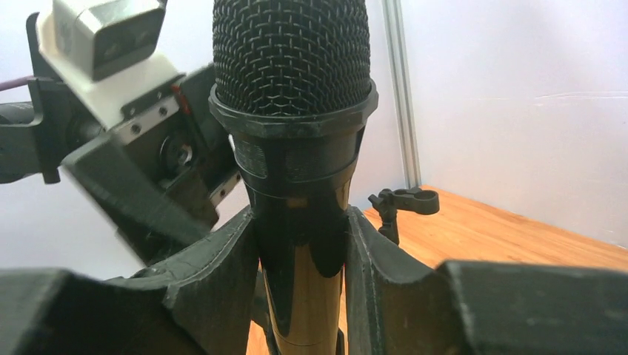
Figure out the depth difference between pixel <46, 256> and the closer pixel <220, 63>
=> Around 49.1 cm
Give me the direct distance from pixel <580, 83> to pixel <556, 87>.
=> Around 3.3 cm
How far does the camera sit from pixel <506, 199>?
=> Around 65.1 cm
camera to pixel <341, 149> distance pls
=> Around 10.2 cm
